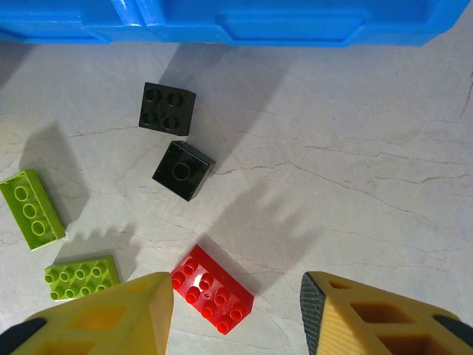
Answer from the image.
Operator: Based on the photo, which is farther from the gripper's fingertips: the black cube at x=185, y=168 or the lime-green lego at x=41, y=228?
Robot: The lime-green lego.
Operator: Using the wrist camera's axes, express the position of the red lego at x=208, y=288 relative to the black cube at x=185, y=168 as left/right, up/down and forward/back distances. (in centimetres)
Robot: 1.5 cm right, 8.8 cm down, 1.0 cm forward.
